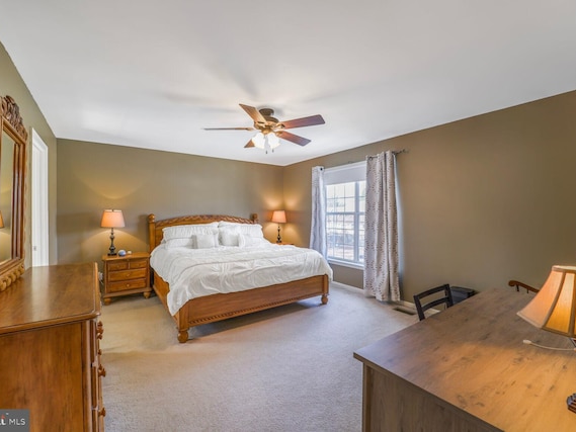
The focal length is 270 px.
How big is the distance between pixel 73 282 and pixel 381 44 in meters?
2.52

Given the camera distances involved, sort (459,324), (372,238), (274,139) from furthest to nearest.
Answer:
(372,238) → (274,139) → (459,324)

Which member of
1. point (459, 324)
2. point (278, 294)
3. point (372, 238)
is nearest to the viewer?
point (459, 324)

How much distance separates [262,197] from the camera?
5.87 m

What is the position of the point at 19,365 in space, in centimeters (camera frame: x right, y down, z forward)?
(-104, 58, 101)

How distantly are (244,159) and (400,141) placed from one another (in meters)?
3.01

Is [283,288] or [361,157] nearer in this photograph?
[283,288]

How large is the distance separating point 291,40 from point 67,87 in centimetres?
212

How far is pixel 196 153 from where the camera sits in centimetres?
498

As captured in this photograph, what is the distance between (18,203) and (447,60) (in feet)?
10.5

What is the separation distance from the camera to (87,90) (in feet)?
8.05

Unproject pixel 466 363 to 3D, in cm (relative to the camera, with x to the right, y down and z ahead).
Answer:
(75, 62, 113)

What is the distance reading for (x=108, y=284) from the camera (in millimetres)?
3873

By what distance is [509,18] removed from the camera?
5.28ft

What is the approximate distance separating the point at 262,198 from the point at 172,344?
12.0 feet

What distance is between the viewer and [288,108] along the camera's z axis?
9.41 feet

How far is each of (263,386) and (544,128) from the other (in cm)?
358

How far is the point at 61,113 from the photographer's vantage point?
2984mm

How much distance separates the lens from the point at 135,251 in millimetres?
4503

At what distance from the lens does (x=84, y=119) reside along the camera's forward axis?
3.20m

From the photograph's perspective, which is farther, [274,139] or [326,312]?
[326,312]

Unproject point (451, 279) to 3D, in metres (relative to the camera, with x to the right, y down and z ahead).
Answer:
(2.07, 0.81, 3.39)

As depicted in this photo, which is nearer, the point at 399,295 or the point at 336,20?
the point at 336,20
